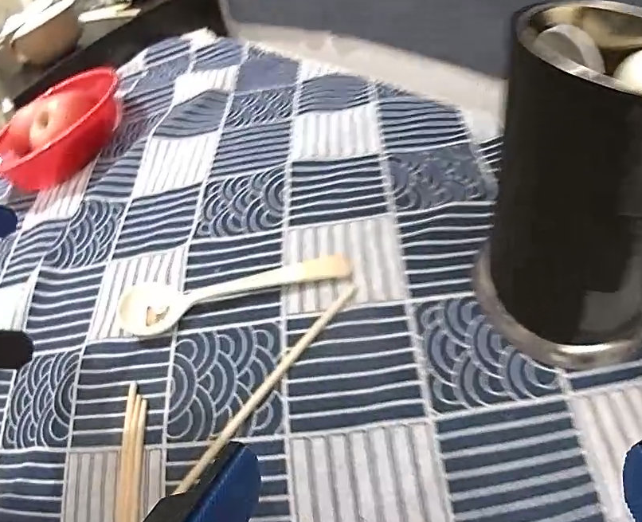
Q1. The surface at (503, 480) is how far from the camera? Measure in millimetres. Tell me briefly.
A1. About 204mm from the camera.

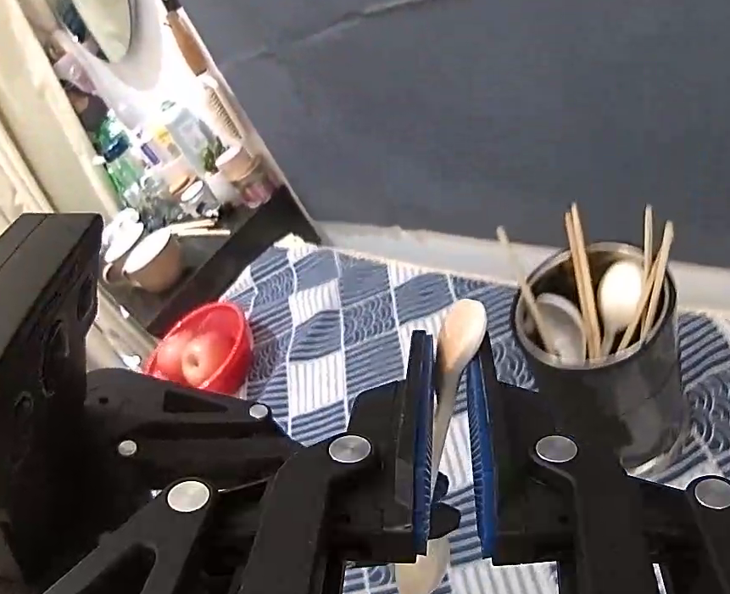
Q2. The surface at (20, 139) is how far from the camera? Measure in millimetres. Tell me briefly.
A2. About 1053mm from the camera.

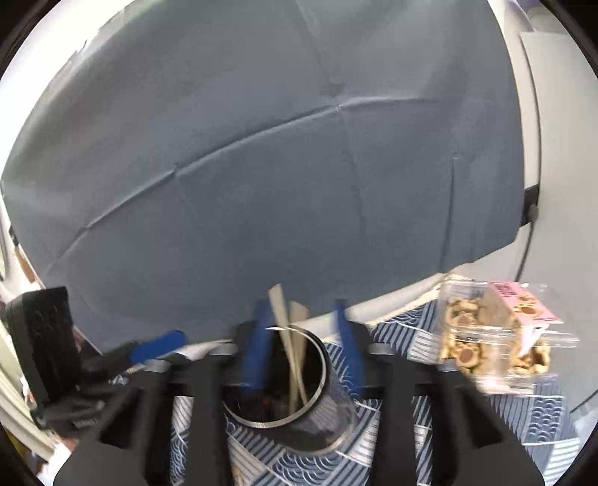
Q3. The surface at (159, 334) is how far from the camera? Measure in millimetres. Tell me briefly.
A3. About 397mm from the camera.

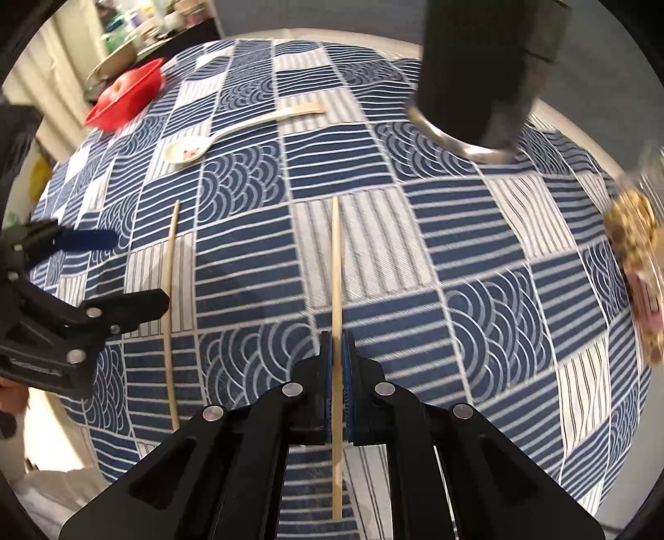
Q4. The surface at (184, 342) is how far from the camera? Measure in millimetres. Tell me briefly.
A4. About 138mm from the camera.

